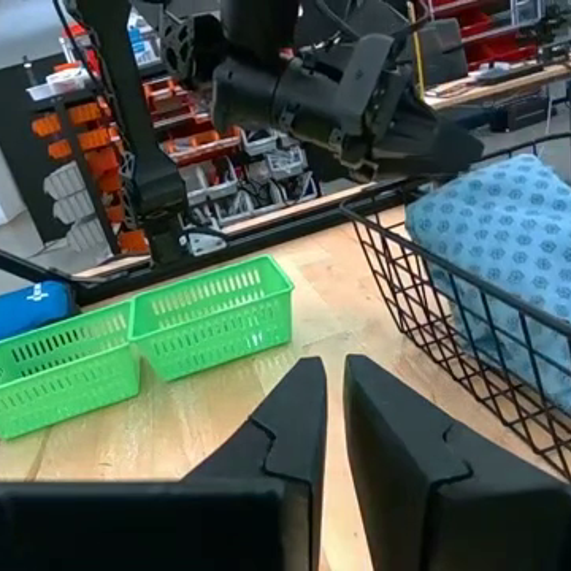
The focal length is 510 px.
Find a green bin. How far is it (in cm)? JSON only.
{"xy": [211, 318], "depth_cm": 44.2}
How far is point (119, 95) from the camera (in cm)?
61.8
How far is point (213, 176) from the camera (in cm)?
235.7
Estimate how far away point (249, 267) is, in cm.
54.4
